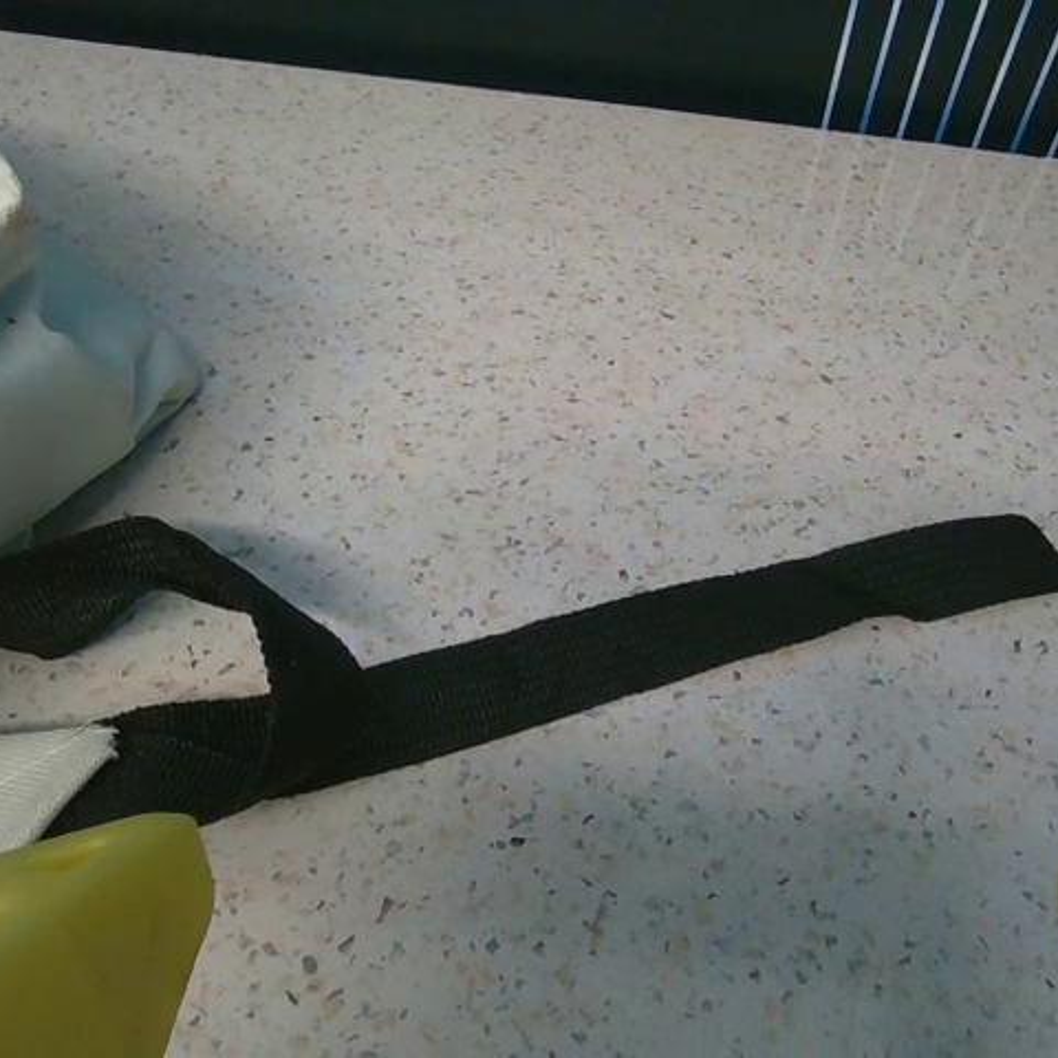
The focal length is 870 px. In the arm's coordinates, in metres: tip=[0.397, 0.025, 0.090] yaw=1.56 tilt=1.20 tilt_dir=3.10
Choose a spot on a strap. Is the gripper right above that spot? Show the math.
Strap: pixel (640, 640)
Going straight down, the gripper lands at: (593, 1035)
Offset right in the picture ≈ 0.009 m
Offset up in the picture ≈ 0.084 m
Picture right, in the arm's axes = (cos(yaw), sin(yaw)) = (cos(1.56), sin(1.56)) = (0.011, 1.000)
Picture up, in the arm's axes = (-sin(yaw), cos(yaw)) = (-1.000, 0.011)
Move = offset right × picture right + offset up × picture up = 0.009 × (0.011, 1.000) + 0.084 × (-1.000, 0.011) = (-0.084, 0.010) m
New position = tip + move = (0.397, 0.025) + (-0.084, 0.010) = (0.313, 0.035) m
Length of the move = √((-0.084)² + 0.010²) = 0.085 m
Lined up (within 0.02 m)? 0.085 ≥ 0.02, so no
